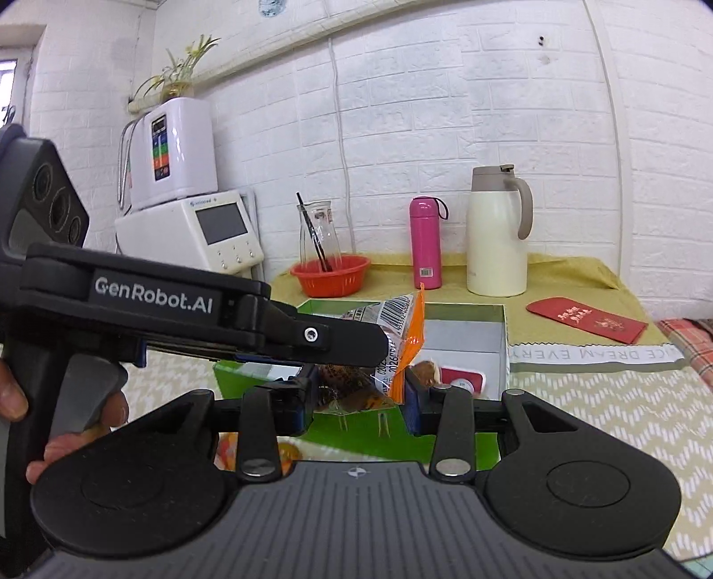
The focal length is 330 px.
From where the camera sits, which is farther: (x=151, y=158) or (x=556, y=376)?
(x=151, y=158)

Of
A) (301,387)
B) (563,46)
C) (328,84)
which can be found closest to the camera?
(301,387)

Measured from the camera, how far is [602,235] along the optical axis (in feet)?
1.967

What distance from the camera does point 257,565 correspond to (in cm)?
3.2

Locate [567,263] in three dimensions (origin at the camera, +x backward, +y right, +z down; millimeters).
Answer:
(-631, 463, -59)

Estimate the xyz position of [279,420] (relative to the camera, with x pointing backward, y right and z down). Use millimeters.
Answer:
(-89, -23, 37)

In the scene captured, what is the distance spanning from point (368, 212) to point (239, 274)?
0.387m

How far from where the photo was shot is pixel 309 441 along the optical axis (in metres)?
0.289

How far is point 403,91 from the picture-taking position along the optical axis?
676 mm

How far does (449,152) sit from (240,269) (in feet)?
1.949

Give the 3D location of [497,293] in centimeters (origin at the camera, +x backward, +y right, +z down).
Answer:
(-62.1, 27.6, 0.6)

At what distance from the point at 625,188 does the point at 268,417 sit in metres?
0.816

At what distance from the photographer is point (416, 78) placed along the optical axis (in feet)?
2.145

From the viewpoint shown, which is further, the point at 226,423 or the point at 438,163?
the point at 438,163

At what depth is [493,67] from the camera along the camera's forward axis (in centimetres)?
57.9

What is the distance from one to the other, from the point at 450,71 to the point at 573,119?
0.300 metres

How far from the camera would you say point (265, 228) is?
3.037 feet

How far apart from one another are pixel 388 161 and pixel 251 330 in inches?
29.16

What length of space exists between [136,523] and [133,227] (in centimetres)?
102.9

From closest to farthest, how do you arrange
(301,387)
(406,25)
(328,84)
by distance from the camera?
(301,387) < (406,25) < (328,84)

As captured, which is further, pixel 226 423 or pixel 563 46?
pixel 563 46

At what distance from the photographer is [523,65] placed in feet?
1.805

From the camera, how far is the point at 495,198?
58.1 centimetres
